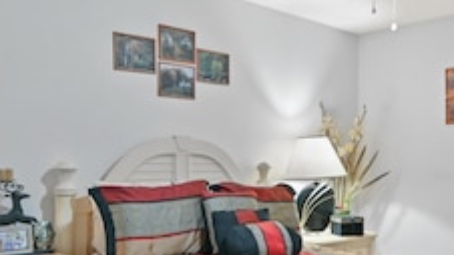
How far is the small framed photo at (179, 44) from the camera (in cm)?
334.6
